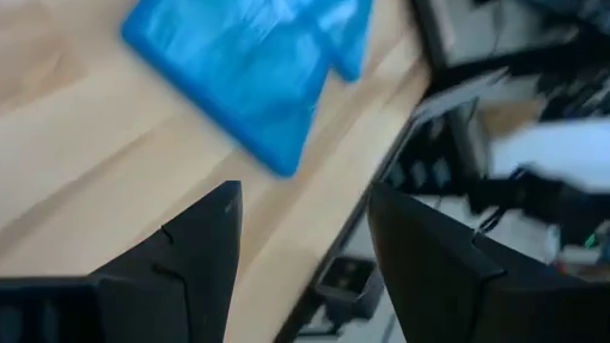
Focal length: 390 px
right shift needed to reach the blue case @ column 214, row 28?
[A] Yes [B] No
[B]
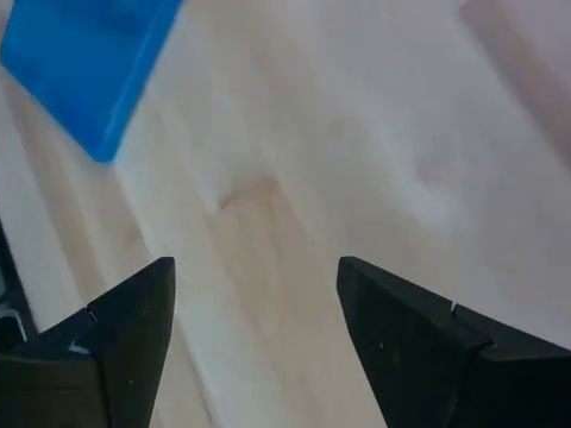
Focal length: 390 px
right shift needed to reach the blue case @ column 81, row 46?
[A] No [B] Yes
[A]
